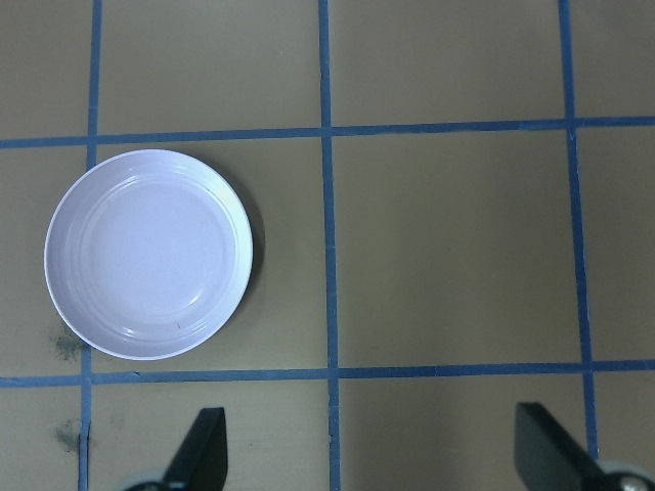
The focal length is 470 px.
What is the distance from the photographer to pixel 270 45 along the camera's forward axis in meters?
0.485

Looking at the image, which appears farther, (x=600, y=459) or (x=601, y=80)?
(x=601, y=80)

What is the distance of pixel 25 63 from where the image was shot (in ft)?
1.612

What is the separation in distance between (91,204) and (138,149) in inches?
2.78

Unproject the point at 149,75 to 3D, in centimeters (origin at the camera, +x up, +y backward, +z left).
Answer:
(17.3, -48.6, 18.8)

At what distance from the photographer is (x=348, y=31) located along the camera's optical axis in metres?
0.484

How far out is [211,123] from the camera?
0.479m

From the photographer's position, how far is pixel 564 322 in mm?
447

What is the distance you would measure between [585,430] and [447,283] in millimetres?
184

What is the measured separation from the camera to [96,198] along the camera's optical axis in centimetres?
46.2

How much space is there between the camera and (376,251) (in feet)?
1.510

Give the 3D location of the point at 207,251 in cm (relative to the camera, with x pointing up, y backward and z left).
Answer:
(-0.8, -46.3, 12.3)

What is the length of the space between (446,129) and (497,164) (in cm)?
6.1

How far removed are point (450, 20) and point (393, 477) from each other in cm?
45.0

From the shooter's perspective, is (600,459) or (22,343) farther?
(22,343)

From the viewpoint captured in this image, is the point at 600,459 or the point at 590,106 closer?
the point at 600,459

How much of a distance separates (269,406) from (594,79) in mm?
452

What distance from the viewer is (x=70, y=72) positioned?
48.9cm

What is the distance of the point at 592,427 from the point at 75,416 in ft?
1.603

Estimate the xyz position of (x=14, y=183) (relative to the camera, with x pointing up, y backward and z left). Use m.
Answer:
(0.060, -0.479, 0.324)

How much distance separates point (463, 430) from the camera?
440 mm
